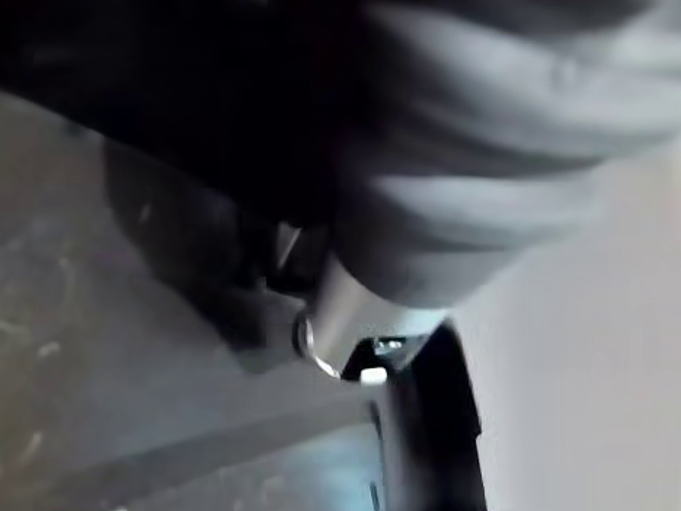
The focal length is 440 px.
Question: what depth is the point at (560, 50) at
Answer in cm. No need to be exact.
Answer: 5

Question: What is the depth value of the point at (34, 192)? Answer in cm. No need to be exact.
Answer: 7

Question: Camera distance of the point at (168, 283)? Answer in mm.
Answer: 86

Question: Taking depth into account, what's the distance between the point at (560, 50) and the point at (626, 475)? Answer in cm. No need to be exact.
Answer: 56

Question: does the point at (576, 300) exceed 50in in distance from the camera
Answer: No

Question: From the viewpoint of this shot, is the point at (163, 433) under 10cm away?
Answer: Yes

